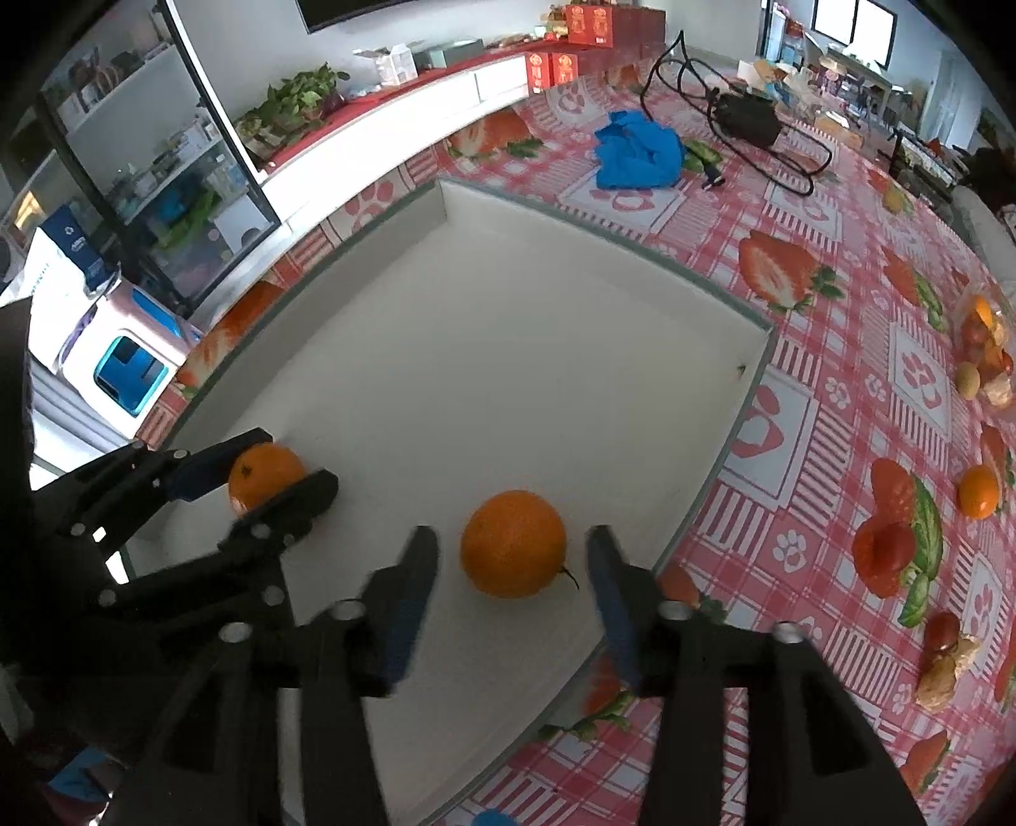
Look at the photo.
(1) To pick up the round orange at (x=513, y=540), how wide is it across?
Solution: around 36 millimetres
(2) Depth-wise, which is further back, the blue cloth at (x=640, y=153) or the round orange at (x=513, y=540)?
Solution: the blue cloth
